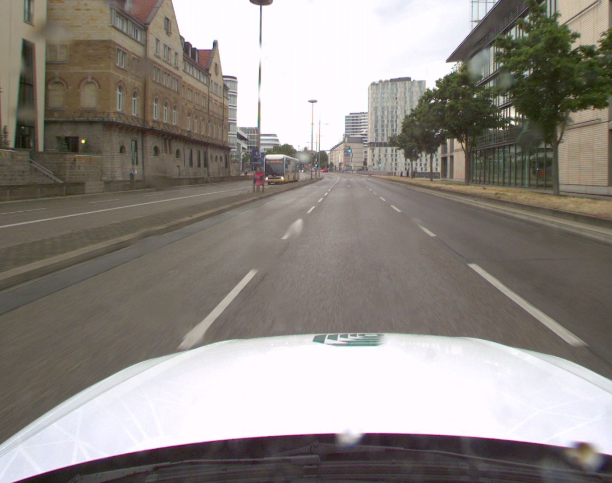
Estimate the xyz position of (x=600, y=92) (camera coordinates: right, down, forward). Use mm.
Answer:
(12421, -6094, 16682)

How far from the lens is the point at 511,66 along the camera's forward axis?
16982 mm

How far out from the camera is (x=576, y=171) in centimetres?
2660

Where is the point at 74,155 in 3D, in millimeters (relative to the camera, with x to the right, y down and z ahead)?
(-17744, -6754, 34794)

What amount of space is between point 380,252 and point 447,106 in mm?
26352

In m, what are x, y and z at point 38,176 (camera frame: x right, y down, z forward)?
(-19.30, -4.85, 33.13)

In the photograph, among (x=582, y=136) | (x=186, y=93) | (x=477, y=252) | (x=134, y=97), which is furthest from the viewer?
(x=186, y=93)

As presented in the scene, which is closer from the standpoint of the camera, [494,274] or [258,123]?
[494,274]

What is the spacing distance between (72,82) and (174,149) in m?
14.2

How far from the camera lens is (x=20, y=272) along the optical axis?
22.2 feet

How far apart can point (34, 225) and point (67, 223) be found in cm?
83

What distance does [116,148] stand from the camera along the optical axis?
39157mm

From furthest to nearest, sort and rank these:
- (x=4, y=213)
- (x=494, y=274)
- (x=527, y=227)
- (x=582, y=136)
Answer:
(x=582, y=136) > (x=4, y=213) > (x=527, y=227) > (x=494, y=274)

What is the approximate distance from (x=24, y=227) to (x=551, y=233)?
46.1 feet

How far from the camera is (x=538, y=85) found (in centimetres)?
1939

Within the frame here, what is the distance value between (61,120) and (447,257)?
4075cm

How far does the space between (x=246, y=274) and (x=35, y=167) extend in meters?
33.7

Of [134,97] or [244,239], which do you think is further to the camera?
[134,97]

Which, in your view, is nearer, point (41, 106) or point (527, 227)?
point (527, 227)

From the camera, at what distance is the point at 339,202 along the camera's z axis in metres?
22.0

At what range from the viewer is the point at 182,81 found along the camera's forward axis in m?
52.4

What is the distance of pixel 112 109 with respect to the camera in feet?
128

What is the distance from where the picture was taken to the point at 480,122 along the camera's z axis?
32736 millimetres
